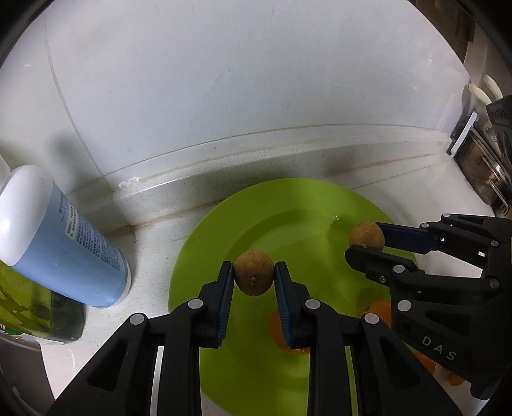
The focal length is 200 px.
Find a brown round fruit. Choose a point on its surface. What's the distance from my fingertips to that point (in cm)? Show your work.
Where the fingertips would meet: pixel (253, 268), depth ~ 13.1 cm
Brown round fruit: pixel (253, 266), depth ~ 10.9 cm
Forward = object depth - fingertip depth = 10.9 - 13.1 = -2.2 cm
Right of the fingertips ~ 0.0 cm
Down from the fingertips ~ -0.7 cm
Straight-line distance = sqrt(forward**2 + right**2 + down**2) = sqrt((-2.2)**2 + 0.0**2 + (-0.7)**2) = 2.3 cm
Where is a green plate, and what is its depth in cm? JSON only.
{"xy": [303, 221], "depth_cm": 17.6}
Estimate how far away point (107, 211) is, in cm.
14.7
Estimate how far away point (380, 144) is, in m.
0.209
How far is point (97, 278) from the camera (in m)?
0.097
